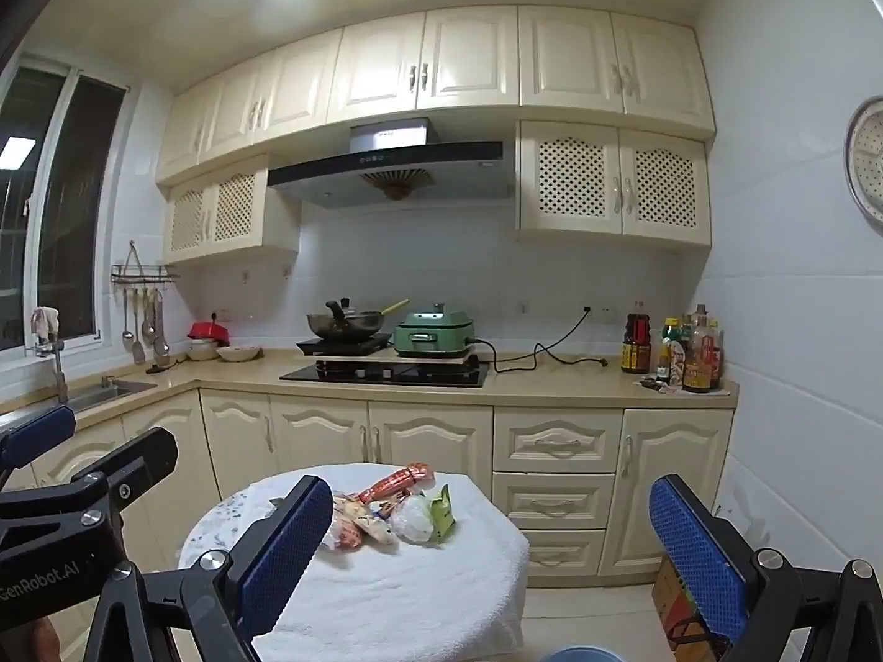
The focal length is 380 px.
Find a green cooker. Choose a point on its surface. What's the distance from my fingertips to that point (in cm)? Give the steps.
Where the fingertips would meet: at (492, 472), depth ~ 12.9 cm
Green cooker: at (439, 332), depth ~ 122.5 cm
Forward = object depth - fingertip depth = 122.5 - 12.9 = 109.6 cm
Right of the fingertips ~ -15.9 cm
Down from the fingertips ~ -14.7 cm
Distance = sqrt(forward**2 + right**2 + down**2) = sqrt(109.6**2 + (-15.9)**2 + (-14.7)**2) = 111.7 cm
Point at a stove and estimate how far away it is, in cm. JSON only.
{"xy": [357, 371], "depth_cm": 129.4}
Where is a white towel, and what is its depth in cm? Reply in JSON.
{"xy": [367, 615], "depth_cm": 37.6}
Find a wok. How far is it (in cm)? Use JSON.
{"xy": [336, 326], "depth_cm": 130.3}
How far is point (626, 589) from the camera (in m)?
1.25
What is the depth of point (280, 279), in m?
1.72
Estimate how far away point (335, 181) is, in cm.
124.6
